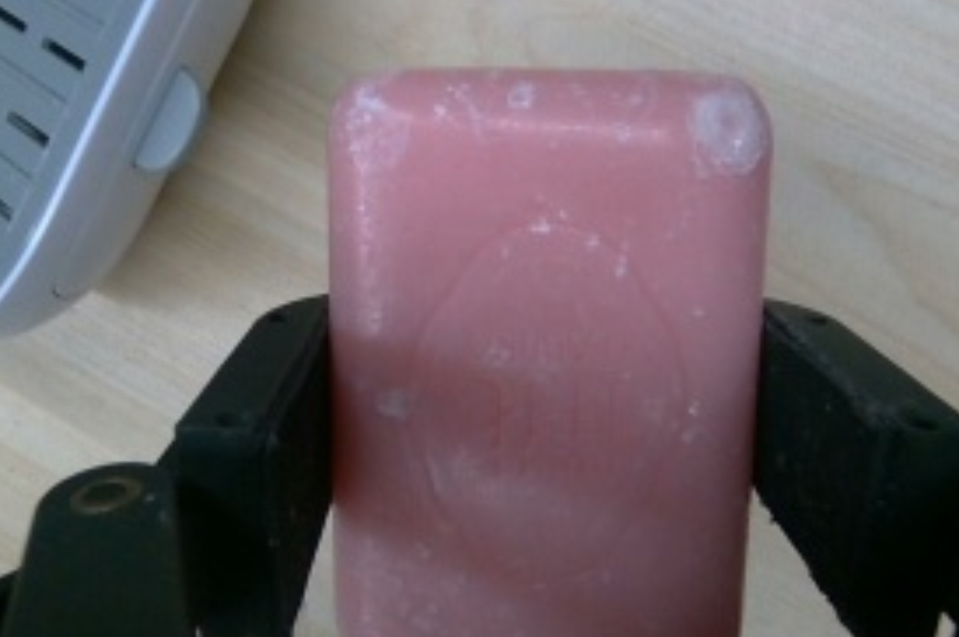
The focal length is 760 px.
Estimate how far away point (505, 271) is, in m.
0.082
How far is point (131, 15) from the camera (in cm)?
12.6
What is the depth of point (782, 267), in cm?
17.0
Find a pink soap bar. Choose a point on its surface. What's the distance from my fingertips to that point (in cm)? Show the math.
Where the fingertips would meet: at (535, 348), depth ~ 11.2 cm
Pink soap bar: at (551, 194), depth ~ 8.0 cm
Forward = object depth - fingertip depth = 8.0 - 11.2 = -3.2 cm
Right of the fingertips ~ -0.1 cm
Down from the fingertips ~ -1.8 cm
Total distance = sqrt(forward**2 + right**2 + down**2) = sqrt((-3.2)**2 + (-0.1)**2 + (-1.8)**2) = 3.7 cm
